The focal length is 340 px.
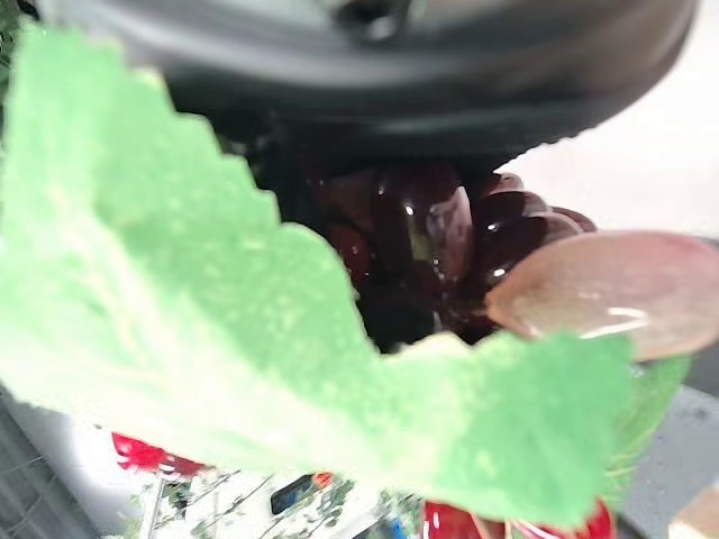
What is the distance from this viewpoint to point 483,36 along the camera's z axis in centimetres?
4.3

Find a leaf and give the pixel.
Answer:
(191, 326)

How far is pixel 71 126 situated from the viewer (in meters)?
0.04

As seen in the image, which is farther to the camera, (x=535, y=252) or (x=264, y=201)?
(x=535, y=252)

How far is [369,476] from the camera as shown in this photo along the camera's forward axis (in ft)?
0.20

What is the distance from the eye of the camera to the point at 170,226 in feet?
0.15

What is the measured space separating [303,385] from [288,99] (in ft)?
0.15

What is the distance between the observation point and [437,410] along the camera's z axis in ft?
0.18

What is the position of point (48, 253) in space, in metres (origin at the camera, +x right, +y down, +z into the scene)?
(-0.046, -0.004, 0.050)

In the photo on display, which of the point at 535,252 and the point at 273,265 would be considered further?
the point at 535,252

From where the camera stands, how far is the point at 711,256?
0.205 feet

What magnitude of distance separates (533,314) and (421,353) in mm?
23

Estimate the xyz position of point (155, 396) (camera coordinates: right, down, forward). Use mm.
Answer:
(-36, 21, 59)

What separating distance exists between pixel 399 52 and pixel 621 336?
0.193ft

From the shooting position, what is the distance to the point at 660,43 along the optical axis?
0.151 feet

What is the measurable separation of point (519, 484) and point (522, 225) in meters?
0.06

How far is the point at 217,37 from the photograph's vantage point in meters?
0.04
